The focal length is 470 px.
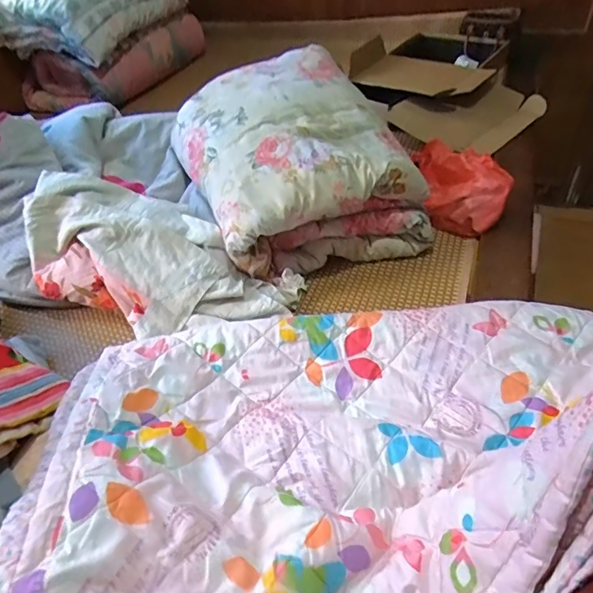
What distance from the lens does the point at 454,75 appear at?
147.2 cm

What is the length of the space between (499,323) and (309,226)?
405 mm

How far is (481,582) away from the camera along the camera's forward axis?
441 mm

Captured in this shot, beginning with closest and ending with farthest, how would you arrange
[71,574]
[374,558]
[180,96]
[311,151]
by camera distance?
[71,574] < [374,558] < [311,151] < [180,96]

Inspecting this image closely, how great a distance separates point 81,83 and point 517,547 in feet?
5.95

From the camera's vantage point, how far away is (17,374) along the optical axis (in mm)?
686

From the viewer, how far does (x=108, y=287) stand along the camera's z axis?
91.8 centimetres

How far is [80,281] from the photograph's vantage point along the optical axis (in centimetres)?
93.0

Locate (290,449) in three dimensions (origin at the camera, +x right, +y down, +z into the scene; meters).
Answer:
(-0.009, 0.216, 0.667)

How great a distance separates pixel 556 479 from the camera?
412 mm

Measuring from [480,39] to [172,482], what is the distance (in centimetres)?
171.3

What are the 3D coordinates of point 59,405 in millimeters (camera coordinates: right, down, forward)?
(-344, 158, 683)

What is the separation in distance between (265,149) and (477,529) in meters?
0.74

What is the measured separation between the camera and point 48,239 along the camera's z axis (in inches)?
38.12

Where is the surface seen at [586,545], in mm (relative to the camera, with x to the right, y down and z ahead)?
(234, 201, 380)

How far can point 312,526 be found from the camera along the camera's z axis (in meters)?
0.55

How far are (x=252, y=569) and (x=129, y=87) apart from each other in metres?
1.68

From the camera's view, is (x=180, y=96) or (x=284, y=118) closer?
(x=284, y=118)

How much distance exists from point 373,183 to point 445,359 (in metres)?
0.35

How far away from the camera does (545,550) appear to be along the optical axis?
0.40 m

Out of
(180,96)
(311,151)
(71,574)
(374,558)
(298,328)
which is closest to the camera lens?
(71,574)

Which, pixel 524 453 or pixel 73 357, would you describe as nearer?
pixel 524 453

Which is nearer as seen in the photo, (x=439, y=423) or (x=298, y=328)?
(x=439, y=423)
